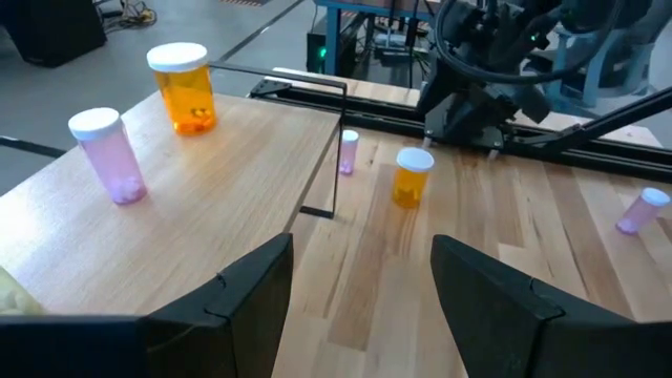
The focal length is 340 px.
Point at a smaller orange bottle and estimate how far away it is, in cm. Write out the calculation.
Pixel: (414, 158)
Endpoints: (399, 205), (419, 148)
Size in pixels = √((419 - 399)² + (205 - 148)²) = 60 px
Real size ≈ 8.1 cm
Distance = focal length × real size / size in pixels = 340 × 8.1 / 60 = 45.9 cm
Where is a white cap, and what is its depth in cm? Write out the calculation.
Pixel: (181, 57)
Endpoints: (147, 57), (207, 57)
Size in pixels = 207 - 147 = 60 px
Real size ≈ 4.5 cm
Distance = focal length × real size / size in pixels = 340 × 4.5 / 60 = 25.5 cm
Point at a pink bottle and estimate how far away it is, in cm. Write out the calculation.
Pixel: (97, 125)
Endpoints: (88, 110), (134, 202)
Size in pixels = √((134 - 88)² + (202 - 110)²) = 103 px
Real size ≈ 6.4 cm
Distance = focal length × real size / size in pixels = 340 × 6.4 / 103 = 21.1 cm
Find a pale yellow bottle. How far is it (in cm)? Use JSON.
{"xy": [19, 303], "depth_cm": 16.4}
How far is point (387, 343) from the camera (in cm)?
31.9
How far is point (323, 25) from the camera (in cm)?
206.0
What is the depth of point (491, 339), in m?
0.074
